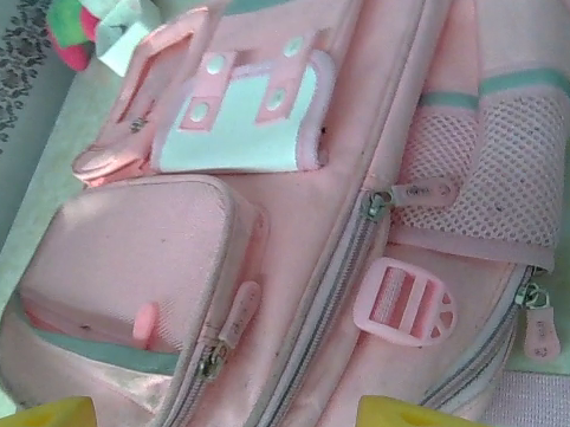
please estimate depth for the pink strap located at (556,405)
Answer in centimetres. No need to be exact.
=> That's 20 cm.
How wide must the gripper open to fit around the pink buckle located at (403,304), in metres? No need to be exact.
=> About 0.04 m, judging by the image.
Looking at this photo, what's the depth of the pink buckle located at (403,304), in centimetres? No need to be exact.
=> 20 cm, roughly.
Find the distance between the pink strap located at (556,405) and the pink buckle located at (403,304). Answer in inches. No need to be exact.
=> Approximately 3 in.
